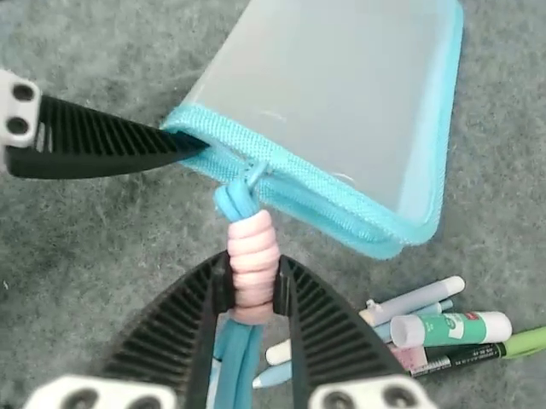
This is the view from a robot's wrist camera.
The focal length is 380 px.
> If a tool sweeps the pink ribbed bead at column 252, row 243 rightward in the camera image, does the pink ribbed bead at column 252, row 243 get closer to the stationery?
Yes
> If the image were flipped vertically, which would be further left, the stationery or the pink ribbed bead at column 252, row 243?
The pink ribbed bead
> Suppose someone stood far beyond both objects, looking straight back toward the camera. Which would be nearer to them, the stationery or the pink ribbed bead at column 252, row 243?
The stationery
